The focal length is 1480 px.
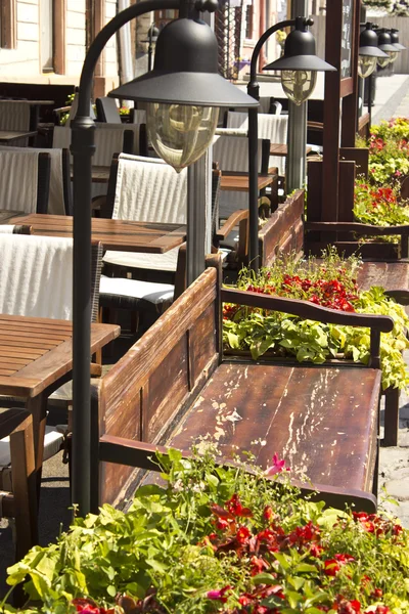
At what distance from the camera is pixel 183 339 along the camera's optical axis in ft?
17.7

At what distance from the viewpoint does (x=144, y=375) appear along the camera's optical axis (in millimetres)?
4523

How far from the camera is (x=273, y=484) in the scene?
3807 mm

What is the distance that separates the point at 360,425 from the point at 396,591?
207cm

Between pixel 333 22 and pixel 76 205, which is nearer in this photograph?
pixel 76 205

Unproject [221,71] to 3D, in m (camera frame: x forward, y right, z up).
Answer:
(49.18, 0.56, 7.81)

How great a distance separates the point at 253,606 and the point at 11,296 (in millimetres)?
3487

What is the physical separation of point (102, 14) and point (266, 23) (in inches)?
1328

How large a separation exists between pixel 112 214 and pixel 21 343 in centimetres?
457

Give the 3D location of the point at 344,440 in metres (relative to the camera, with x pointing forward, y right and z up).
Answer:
(5.11, 0.48, -0.46)

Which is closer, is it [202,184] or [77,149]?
[77,149]

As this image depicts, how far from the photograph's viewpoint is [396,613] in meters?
3.12

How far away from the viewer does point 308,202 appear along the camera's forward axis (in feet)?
34.1

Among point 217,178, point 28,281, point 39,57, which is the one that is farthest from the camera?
point 39,57

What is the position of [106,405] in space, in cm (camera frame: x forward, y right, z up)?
(400, -26, -27)

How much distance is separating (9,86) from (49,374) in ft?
52.8

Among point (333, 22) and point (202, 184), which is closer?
point (202, 184)

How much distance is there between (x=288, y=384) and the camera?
5.97m

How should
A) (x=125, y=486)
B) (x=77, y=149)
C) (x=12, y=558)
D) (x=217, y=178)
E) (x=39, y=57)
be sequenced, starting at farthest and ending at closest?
(x=39, y=57), (x=217, y=178), (x=12, y=558), (x=125, y=486), (x=77, y=149)

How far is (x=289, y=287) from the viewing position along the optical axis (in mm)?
6979

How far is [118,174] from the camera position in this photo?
960cm

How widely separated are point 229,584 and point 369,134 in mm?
14042

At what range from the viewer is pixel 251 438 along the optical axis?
5.12m
